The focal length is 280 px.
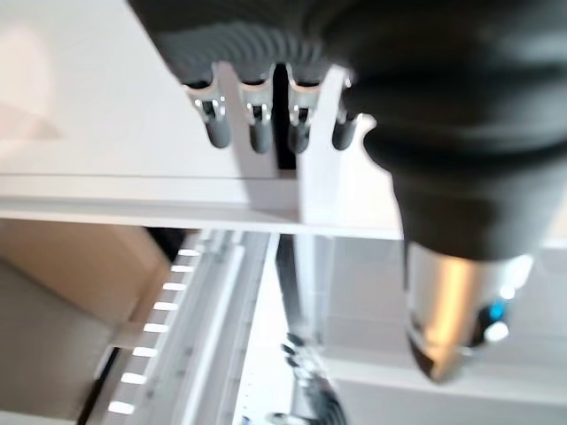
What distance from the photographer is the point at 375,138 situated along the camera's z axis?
2.57 inches

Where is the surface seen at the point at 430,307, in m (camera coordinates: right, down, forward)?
(0.050, 0.028, 0.099)

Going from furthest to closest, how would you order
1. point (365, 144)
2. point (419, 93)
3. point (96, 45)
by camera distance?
1. point (96, 45)
2. point (365, 144)
3. point (419, 93)

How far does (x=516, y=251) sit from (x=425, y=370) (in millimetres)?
133

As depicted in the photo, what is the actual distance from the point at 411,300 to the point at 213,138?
0.417 feet

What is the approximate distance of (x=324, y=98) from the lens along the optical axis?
193 millimetres

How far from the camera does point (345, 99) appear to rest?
0.069 meters

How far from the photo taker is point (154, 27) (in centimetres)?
7.1

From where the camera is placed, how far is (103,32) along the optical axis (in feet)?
0.737

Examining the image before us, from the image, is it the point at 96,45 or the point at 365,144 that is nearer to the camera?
the point at 365,144

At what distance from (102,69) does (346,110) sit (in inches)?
10.83

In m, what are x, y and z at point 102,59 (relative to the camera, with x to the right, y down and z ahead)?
(-0.161, -0.146, 0.242)

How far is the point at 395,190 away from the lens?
0.220 ft

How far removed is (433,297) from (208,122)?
0.128 m

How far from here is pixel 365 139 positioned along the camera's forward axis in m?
0.070

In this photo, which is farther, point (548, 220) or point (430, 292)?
point (430, 292)

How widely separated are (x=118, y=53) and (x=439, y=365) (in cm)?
32.4

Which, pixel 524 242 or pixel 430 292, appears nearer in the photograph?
pixel 524 242

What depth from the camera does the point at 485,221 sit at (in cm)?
5.7

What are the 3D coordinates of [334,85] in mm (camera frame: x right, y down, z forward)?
(30, -94, 184)

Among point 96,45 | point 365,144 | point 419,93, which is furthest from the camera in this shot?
point 96,45

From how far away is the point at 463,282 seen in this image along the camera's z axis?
0.254 feet
